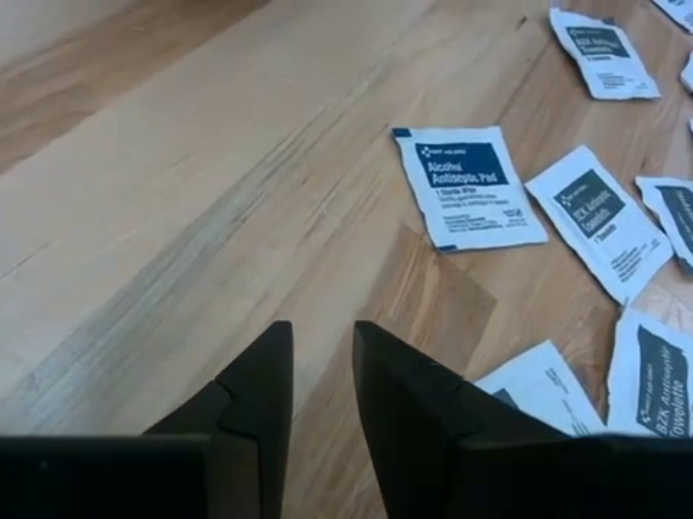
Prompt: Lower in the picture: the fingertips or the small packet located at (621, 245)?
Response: the fingertips

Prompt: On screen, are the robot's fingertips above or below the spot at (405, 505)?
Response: above

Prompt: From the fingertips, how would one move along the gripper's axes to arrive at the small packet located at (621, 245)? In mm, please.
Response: right: 121 mm, then up: 1 mm, then forward: 75 mm

